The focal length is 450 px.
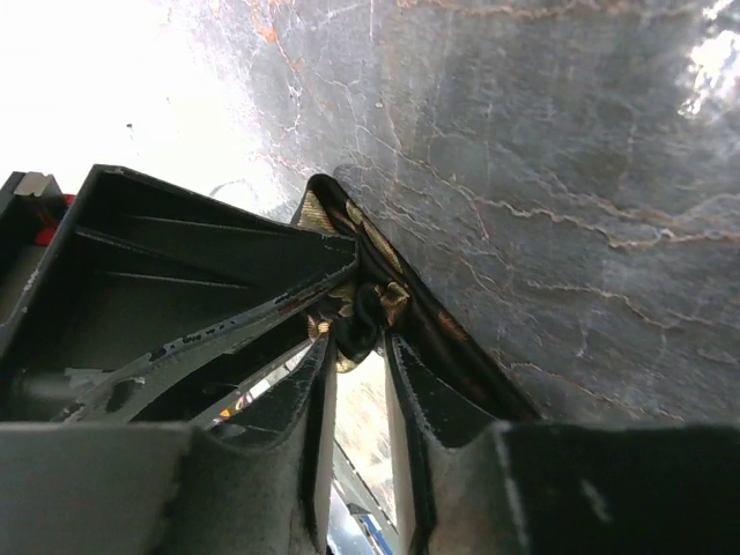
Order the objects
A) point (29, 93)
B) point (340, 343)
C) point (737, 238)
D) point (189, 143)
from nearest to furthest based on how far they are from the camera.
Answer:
1. point (737, 238)
2. point (340, 343)
3. point (189, 143)
4. point (29, 93)

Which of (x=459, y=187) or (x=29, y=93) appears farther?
(x=29, y=93)

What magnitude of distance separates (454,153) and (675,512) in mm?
82

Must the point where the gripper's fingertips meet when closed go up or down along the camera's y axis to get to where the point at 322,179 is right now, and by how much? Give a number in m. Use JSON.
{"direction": "up", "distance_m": 0.055}

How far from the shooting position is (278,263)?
0.135 meters

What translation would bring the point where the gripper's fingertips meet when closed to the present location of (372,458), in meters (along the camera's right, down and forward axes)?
(0.005, 0.093, 0.136)

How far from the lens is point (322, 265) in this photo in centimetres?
13.8

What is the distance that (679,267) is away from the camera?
6.9cm

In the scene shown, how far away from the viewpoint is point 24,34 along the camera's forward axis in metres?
0.519

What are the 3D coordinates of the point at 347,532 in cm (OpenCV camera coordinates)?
(-2.2, 28.0, 49.5)

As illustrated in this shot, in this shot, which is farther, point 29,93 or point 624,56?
point 29,93

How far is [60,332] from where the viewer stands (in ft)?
0.355

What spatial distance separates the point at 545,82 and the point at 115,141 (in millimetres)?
718

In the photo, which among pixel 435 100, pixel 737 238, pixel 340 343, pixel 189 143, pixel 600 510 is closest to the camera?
pixel 600 510

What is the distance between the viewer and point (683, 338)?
7.3cm

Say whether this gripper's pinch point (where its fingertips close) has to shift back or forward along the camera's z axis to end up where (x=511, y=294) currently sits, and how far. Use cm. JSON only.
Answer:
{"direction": "back", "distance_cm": 4.4}

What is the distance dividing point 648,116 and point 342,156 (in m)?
0.095

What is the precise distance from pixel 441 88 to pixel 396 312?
7.2 centimetres

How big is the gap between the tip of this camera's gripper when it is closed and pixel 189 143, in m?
0.258

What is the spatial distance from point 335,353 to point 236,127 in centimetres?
13.9

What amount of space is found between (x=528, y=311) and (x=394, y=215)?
4.9 centimetres

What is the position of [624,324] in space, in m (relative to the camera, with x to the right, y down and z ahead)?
(0.047, 0.008, 0.082)

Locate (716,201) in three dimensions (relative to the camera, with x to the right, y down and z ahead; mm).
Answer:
(47, -10, 61)

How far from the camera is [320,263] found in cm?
13.8

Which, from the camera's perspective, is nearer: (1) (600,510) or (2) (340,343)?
(1) (600,510)

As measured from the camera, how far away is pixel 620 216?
0.074 m

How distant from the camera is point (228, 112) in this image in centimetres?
22.4
